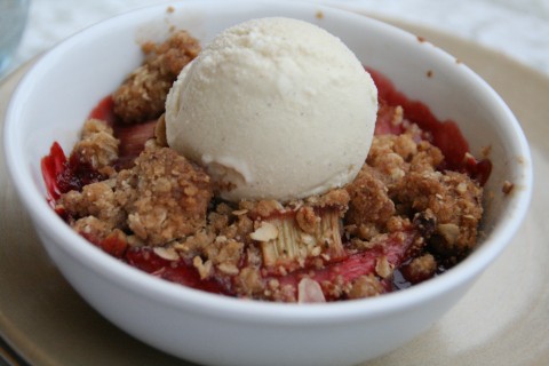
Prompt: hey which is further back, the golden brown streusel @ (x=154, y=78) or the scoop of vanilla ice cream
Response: The golden brown streusel is further.

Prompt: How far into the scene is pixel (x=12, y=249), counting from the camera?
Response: 275 mm.

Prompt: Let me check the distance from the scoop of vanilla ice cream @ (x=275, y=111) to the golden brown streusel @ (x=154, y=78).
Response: It comes to 59 mm.

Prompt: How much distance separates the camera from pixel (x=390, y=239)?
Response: About 258 mm from the camera.

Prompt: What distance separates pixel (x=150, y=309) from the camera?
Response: That's 226 mm.

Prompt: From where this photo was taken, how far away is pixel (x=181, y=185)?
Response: Roughly 250 mm.

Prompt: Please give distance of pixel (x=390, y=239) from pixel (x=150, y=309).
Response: Roughly 66 mm in a straight line.

